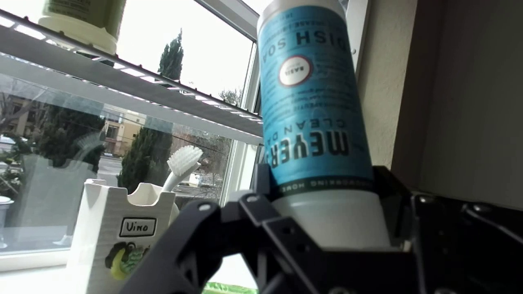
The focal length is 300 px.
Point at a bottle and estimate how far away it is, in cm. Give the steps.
Pixel: (315, 136)
Endpoints: (263, 136), (362, 117)
Size in pixels = sqrt((362 - 263)^2 + (136 - 117)^2) = 101 px
True size: about 5.2 cm
Distance = focal length * true size / size in pixels = 300 * 5.2 / 101 = 15.4 cm
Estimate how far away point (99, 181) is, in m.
0.47
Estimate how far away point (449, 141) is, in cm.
84.3
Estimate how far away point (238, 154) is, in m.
0.88
